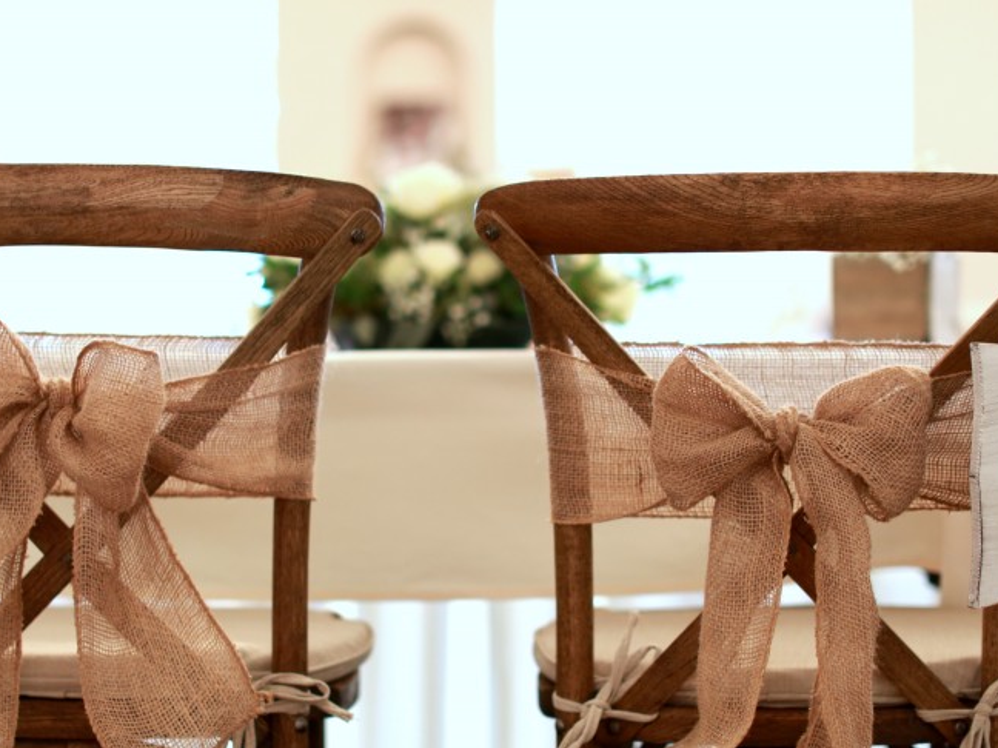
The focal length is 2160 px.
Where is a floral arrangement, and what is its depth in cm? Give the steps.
Pixel: (450, 276)
Opposite edges: (264, 263), (667, 282)
Size in the image = √((667 − 264)² + (282 − 263)²) = 403 px
True size ≈ 46.2 cm
Depth = focal length × true size ÷ size in the image = 2160 × 46.2 ÷ 403 = 247.6 cm
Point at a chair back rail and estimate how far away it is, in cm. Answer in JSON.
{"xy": [71, 207], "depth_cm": 154.6}
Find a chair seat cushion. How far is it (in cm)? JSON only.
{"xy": [793, 650], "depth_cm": 168.4}
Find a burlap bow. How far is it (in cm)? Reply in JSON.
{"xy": [752, 568], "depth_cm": 150.9}
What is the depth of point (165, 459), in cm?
156.7
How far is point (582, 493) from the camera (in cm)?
158.3
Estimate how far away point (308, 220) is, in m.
1.560
